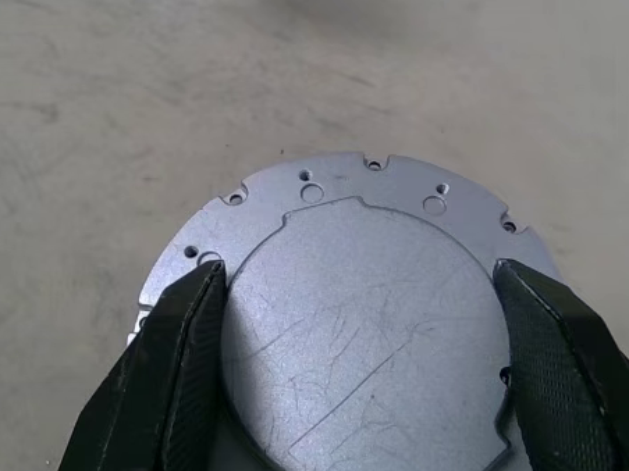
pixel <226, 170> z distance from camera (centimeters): 15.0
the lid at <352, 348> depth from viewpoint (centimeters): 9.7
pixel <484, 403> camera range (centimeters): 9.3
